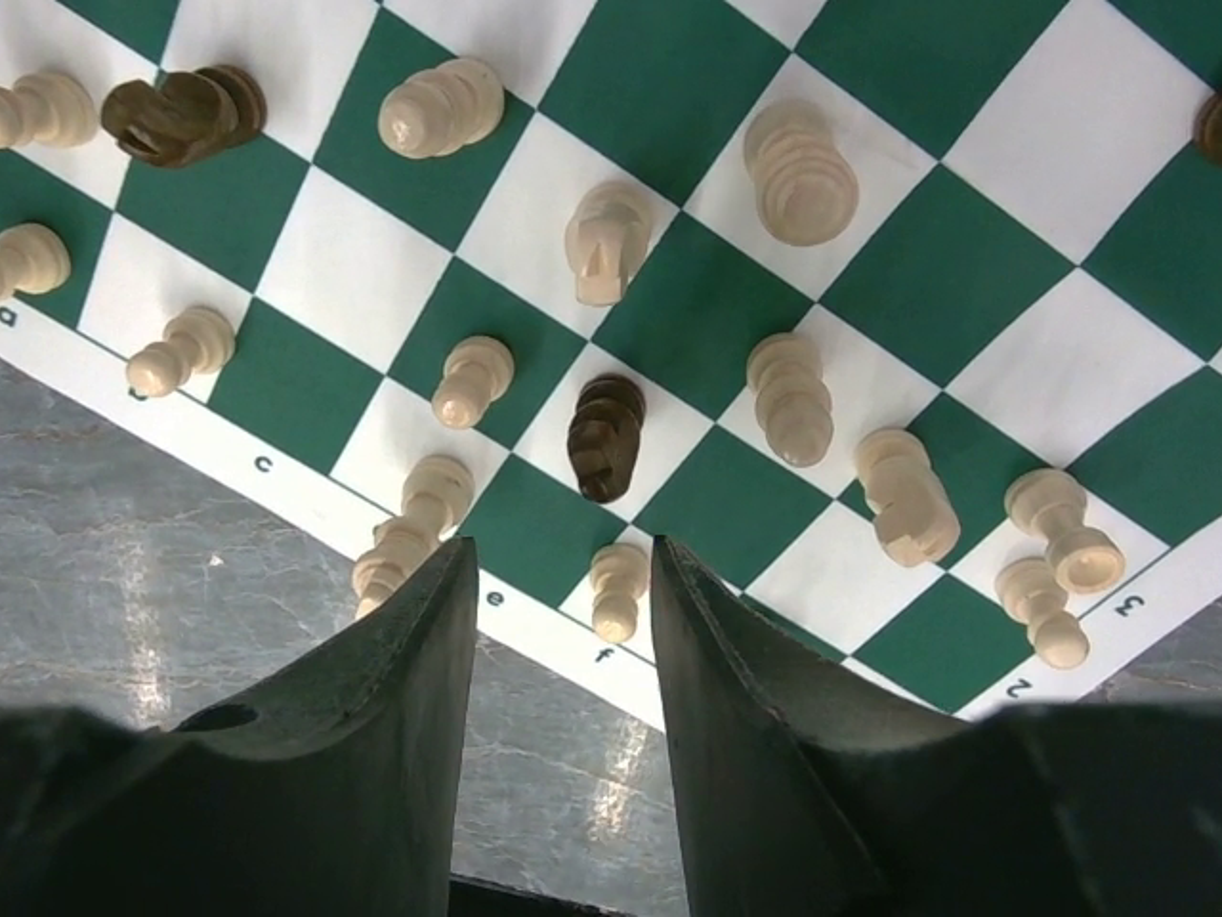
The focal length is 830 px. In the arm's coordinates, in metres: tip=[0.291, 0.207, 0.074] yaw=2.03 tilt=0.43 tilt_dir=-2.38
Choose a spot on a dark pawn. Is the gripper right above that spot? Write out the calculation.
Dark pawn: at (180, 123)
Where the gripper would land: (579, 490)
Gap right in the image ≈ -0.075 m
Gap up in the image ≈ 0.072 m
Image right, in the arm's axes = (cos(yaw), sin(yaw)) = (cos(2.03), sin(2.03)) = (-0.443, 0.896)
Image up, in the arm's axes = (-sin(yaw), cos(yaw)) = (-0.896, -0.443)
Move = gap right × image right + gap up × image up = -0.075 × (-0.443, 0.896) + 0.072 × (-0.896, -0.443) = (-0.031, -0.099) m
Goal = tip + move = (0.291, 0.207) + (-0.031, -0.099) = (0.260, 0.108) m
Length of the move = √((-0.031)² + (-0.099)²) = 0.104 m
Lined up (within 0.02 m)? 0.104 ≥ 0.02, so no
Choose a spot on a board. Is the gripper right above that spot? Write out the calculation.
Board: at (1085, 304)
Where the gripper would land: (579, 490)
Gap right in the image ≈ 0.105 m
Gap up in the image ≈ 0.033 m
Image right, in the arm's axes = (cos(yaw), sin(yaw)) = (cos(2.03), sin(2.03)) = (-0.443, 0.896)
Image up, in the arm's axes = (-sin(yaw), cos(yaw)) = (-0.896, -0.443)
Move = gap right × image right + gap up × image up = 0.105 × (-0.443, 0.896) + 0.033 × (-0.896, -0.443) = (-0.076, 0.079) m
Goal = tip + move = (0.291, 0.207) + (-0.076, 0.079) = (0.215, 0.286) m
Length of the move = √((-0.076)² + 0.079²) = 0.110 m
Lined up (within 0.02 m)? 0.110 ≥ 0.02, so no
